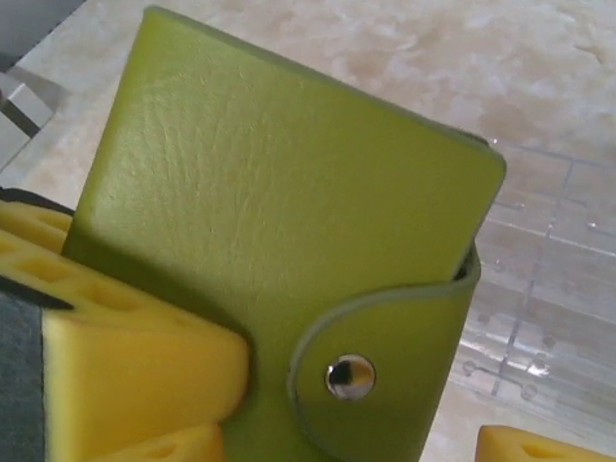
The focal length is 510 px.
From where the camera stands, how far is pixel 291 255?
0.330 ft

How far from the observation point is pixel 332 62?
450mm

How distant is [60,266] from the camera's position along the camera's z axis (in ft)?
0.32

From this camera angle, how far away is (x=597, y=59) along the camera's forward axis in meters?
0.38

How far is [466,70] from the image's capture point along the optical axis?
40.7cm

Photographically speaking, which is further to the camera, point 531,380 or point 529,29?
point 529,29

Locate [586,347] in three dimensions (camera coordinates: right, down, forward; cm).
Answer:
(16.3, 6.8, 28.3)

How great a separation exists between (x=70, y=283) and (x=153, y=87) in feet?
0.13

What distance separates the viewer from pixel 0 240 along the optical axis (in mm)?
97

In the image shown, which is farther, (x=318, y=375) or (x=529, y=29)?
(x=529, y=29)

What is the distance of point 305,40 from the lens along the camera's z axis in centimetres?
47.3

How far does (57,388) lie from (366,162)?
0.210 ft

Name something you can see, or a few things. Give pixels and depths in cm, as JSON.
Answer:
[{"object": "olive card holder", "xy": [282, 201], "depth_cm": 9.9}]

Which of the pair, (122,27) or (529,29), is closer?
(529,29)

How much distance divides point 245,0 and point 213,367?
49.9 centimetres

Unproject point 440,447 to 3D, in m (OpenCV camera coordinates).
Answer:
(0.075, 0.123, 0.278)

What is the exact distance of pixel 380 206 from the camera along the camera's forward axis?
0.321 feet

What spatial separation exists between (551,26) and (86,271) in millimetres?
428
